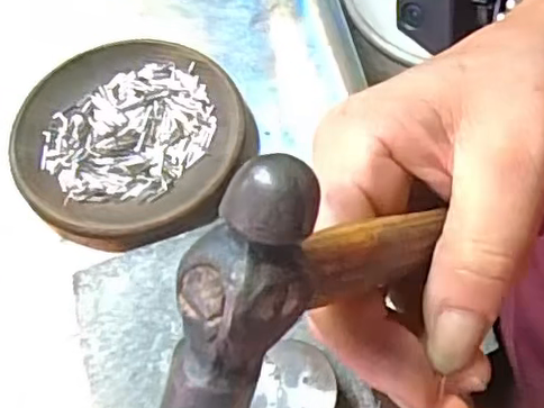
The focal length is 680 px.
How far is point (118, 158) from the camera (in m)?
0.348
